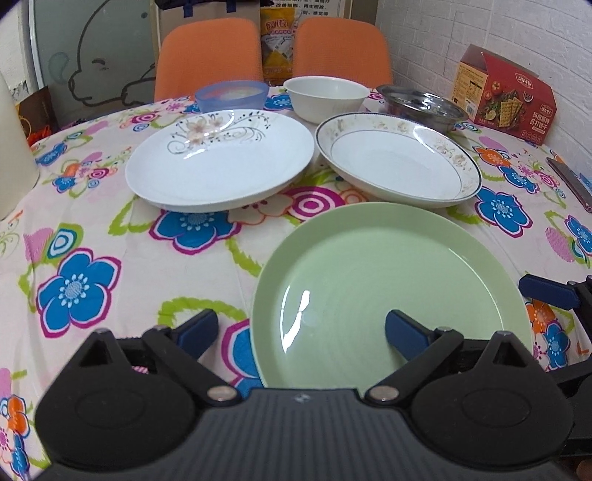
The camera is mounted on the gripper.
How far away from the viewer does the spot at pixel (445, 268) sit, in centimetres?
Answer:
19 centimetres
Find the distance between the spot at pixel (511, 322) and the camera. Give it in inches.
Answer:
6 inches
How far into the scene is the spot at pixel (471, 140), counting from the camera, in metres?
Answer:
0.37 metres
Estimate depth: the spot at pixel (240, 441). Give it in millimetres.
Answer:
43 millimetres
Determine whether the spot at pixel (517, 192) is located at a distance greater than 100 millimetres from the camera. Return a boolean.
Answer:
true
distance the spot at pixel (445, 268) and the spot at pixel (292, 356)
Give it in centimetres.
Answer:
13 centimetres
